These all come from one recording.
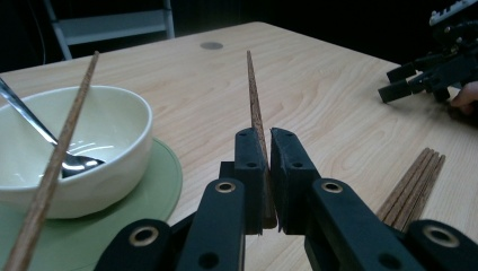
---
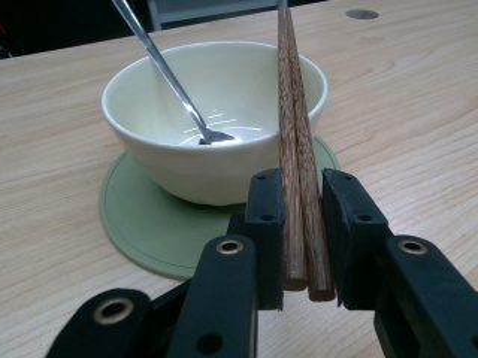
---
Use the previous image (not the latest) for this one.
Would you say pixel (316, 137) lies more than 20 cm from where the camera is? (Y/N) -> Y
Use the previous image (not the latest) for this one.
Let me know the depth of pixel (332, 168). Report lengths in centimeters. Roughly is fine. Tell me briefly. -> 26 cm, roughly.
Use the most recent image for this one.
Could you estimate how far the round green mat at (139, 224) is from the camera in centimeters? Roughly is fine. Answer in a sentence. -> It's roughly 20 cm from the lens.
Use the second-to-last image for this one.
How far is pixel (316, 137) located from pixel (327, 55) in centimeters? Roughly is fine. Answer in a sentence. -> That's roughly 31 cm.
